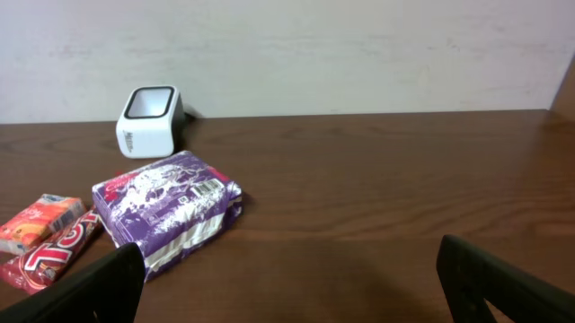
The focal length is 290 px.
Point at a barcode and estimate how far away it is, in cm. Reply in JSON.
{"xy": [210, 185], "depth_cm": 31.1}
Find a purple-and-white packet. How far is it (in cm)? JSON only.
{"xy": [168, 205], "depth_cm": 28.1}
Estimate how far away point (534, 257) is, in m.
0.286
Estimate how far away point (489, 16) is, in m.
0.518
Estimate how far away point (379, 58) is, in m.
0.554
